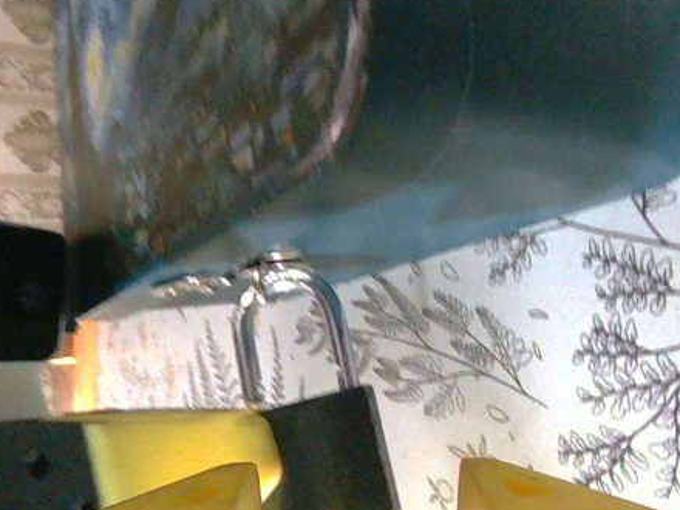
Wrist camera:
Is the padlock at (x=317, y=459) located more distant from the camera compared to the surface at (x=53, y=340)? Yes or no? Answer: No.
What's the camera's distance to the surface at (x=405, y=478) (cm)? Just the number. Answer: 17.2
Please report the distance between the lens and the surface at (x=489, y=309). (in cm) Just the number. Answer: 14.4
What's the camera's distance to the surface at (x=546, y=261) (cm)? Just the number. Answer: 13.0
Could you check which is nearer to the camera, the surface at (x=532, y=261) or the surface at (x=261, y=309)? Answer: surface at (x=532, y=261)
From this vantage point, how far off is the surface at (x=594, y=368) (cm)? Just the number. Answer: 12.0
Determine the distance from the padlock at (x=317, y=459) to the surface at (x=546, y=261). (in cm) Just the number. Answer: 6.5
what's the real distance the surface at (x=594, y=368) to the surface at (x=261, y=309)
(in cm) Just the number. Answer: 15.2
